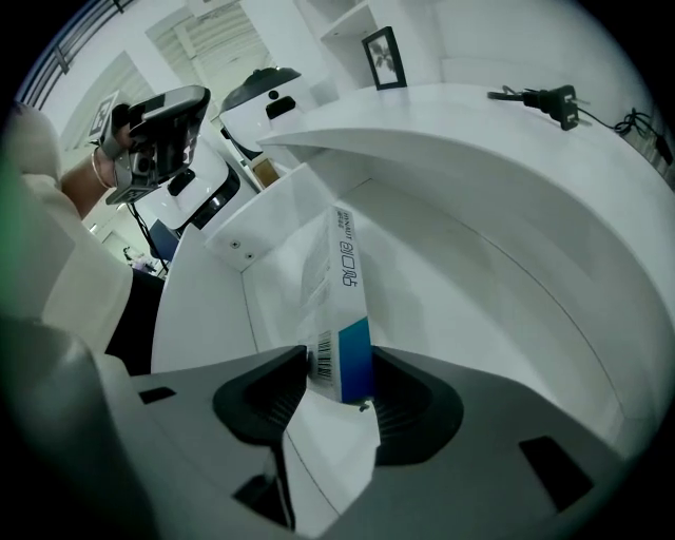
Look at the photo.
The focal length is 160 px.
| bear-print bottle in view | no |
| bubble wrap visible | no |
| range the surface at (237, 338) to the surface at (191, 246) | 13.6 cm |
| the barcode z distance from camera | 8.4 cm |
